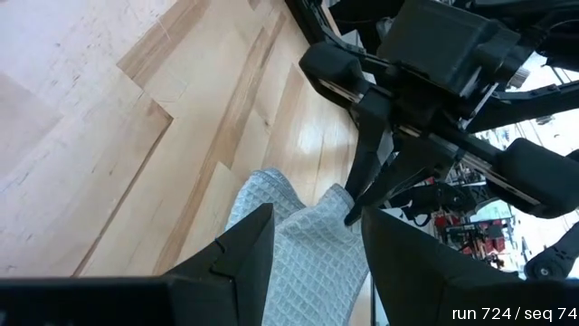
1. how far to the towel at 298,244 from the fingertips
approx. 9.7 cm
